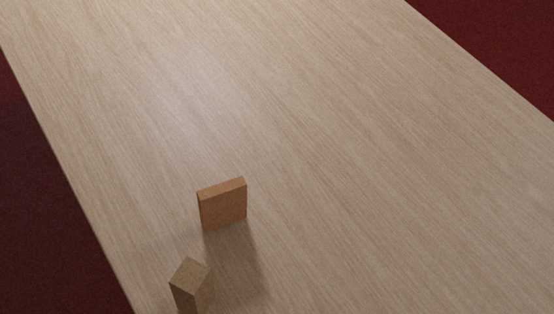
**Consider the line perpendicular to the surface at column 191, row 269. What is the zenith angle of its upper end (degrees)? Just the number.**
0

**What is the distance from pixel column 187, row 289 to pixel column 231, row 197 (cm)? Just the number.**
14.9

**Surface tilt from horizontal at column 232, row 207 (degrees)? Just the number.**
90

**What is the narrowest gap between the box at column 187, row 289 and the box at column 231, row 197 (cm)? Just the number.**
8.0

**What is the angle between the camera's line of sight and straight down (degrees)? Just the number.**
35

